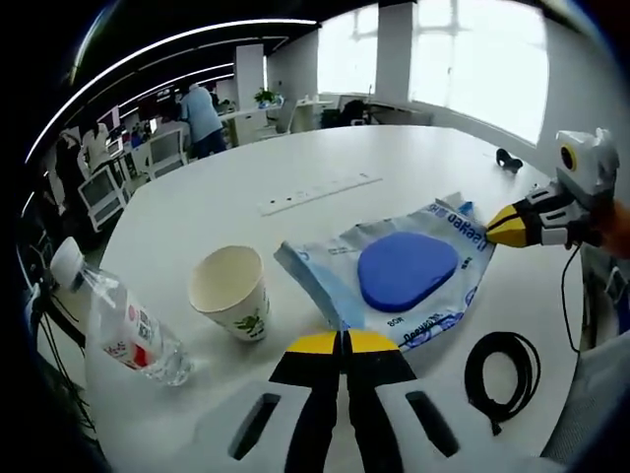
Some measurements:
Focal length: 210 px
Comparing how far the white round tabletop at [324, 163] and the spot at pixel [428, 110] are from the camera, the farther is the spot at pixel [428, 110].
Comparing how far the spot at pixel [370, 214] and the paper cup at [230, 293] are from the camera, the nearer is the paper cup at [230, 293].
The distance between the camera and the spot at pixel [351, 78] comes out to 278 centimeters.
How much farther the spot at pixel [332, 120] is than the spot at pixel [356, 143] from the camera: 164 centimeters.
Looking through the camera, the spot at pixel [240, 193] is about 43 centimeters away.
The distance between the lens and the spot at pixel [451, 189] is 46 centimeters.
